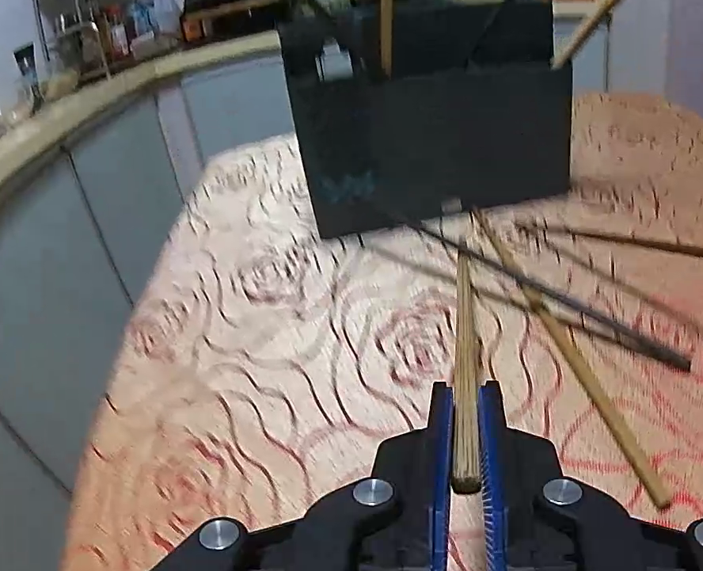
**Please tell me the depth of the spot at pixel (236,414) as seen from the camera. (in meters)**
0.250 m.

**Please tell me the depth of the black holder at (437,143) as seen from the camera. (in meters)**
0.339 m.

**Please tell me the depth of the spot at pixel (188,209) as seen from the camera. (in meters)**
0.494 m.

**Please tell me the depth of the spot at pixel (169,458) as seen from the camera. (in meters)**
0.233 m.

**Please tell me the depth of the spot at pixel (406,500) as seen from the camera. (in meters)**
0.081 m.

